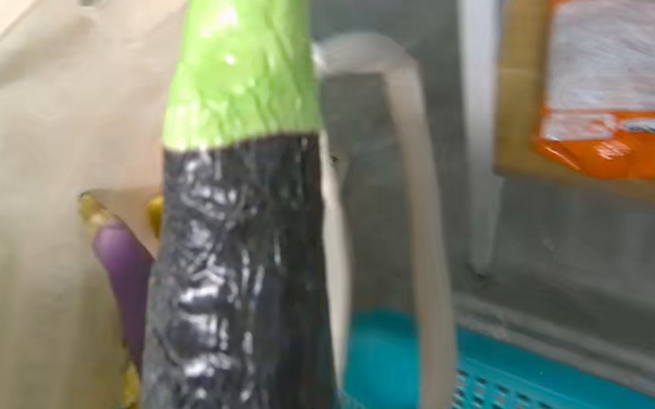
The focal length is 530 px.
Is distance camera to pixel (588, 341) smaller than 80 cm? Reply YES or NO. YES
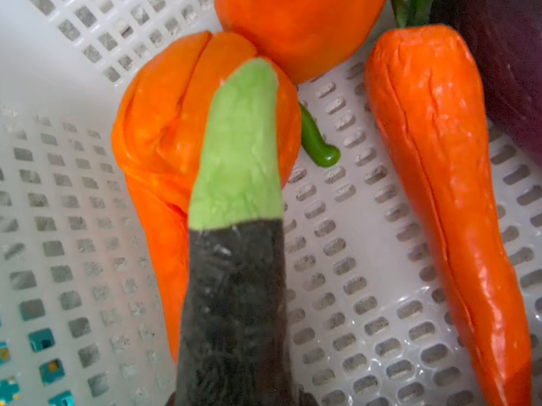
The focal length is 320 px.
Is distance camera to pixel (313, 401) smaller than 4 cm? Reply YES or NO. NO
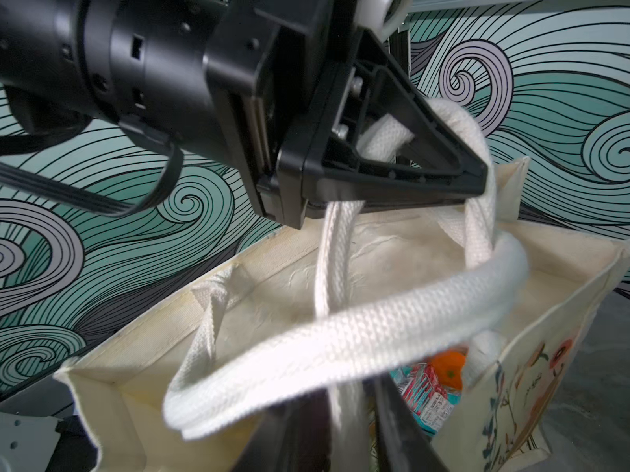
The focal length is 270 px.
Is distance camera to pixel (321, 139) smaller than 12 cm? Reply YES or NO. YES
